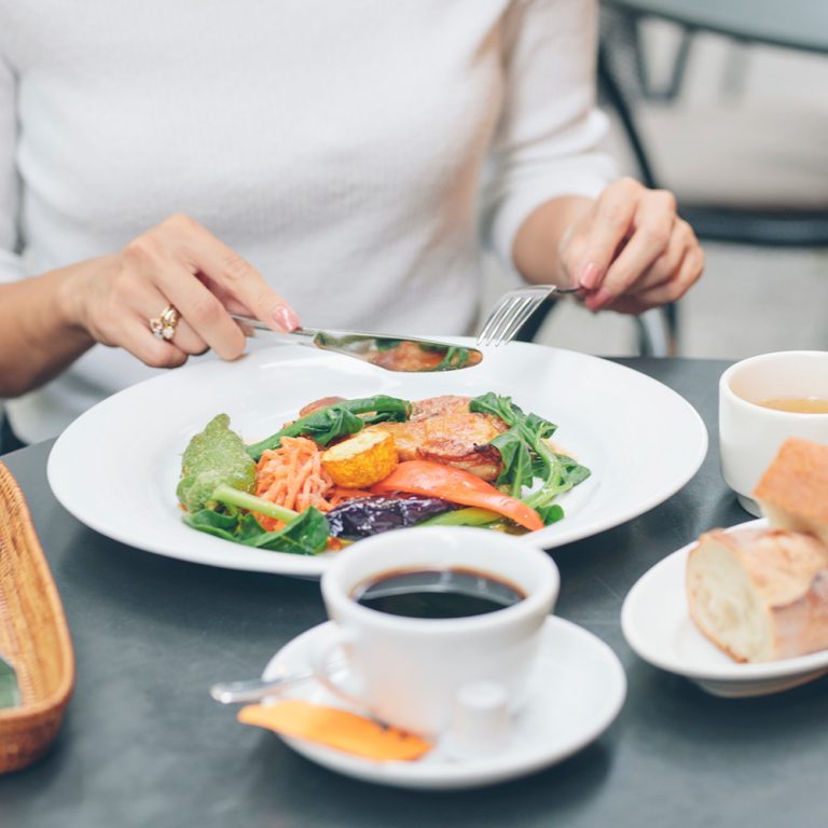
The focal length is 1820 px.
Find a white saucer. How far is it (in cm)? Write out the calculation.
Position in the image: (536, 729)
Endpoints: (287, 742), (623, 697)
Apparent size = sqrt((623 - 287)^2 + (742 - 697)^2) = 339 px
True size ≈ 11.8 cm
Depth = focal length * true size / apparent size = 1820 * 11.8 / 339 = 63.4 cm
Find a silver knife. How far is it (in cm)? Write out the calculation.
Position in the image: (375, 346)
Endpoints: (231, 314), (479, 361)
Apparent size = sqrt((479 - 231)^2 + (361 - 314)^2) = 252 px
True size ≈ 12.8 cm
Depth = focal length * true size / apparent size = 1820 * 12.8 / 252 = 92.4 cm
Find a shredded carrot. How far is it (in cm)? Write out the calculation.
Position in the image: (298, 480)
Endpoints: (256, 470), (370, 496)
Apparent size = sqrt((370 - 256)^2 + (496 - 470)^2) = 117 px
True size ≈ 5.2 cm
Depth = focal length * true size / apparent size = 1820 * 5.2 / 117 = 80.9 cm
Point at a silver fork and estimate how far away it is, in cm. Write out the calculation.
Position in the image: (515, 312)
Endpoints: (478, 340), (580, 288)
Apparent size = sqrt((580 - 478)^2 + (340 - 288)^2) = 114 px
True size ≈ 5.9 cm
Depth = focal length * true size / apparent size = 1820 * 5.9 / 114 = 94.2 cm
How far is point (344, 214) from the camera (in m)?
1.105
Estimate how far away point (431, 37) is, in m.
1.098
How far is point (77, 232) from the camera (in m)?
1.085
